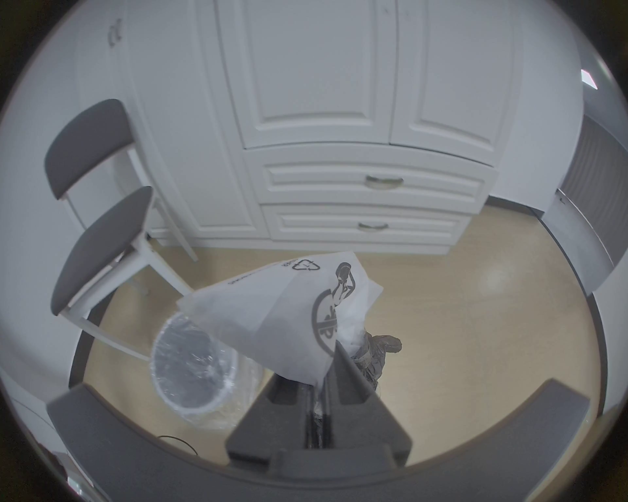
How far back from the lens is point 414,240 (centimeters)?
Around 62.4 centimeters.

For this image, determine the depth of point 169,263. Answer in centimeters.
74.7 centimeters.

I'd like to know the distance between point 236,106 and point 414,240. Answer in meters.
Estimated: 0.748 meters.

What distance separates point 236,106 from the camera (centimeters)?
Close to 32.8 centimeters.

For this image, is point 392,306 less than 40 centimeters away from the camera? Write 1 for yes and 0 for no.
0

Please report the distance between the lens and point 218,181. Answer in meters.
The depth is 0.504 meters.

